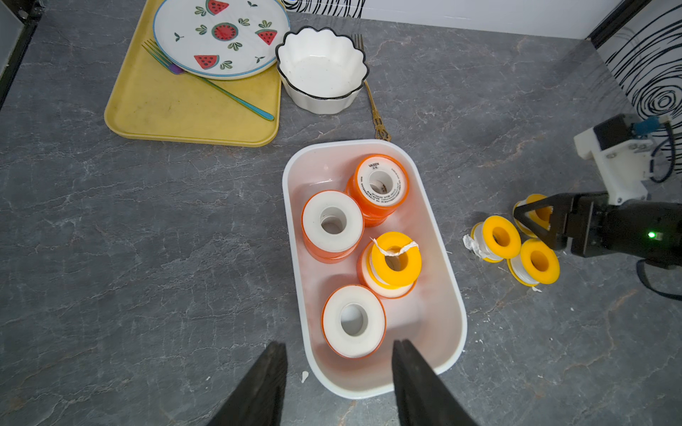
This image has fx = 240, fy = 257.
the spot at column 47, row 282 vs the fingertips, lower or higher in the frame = higher
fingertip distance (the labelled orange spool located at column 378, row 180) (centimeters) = 23.5
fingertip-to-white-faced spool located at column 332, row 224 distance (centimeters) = 19.7
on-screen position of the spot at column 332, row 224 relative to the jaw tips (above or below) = above
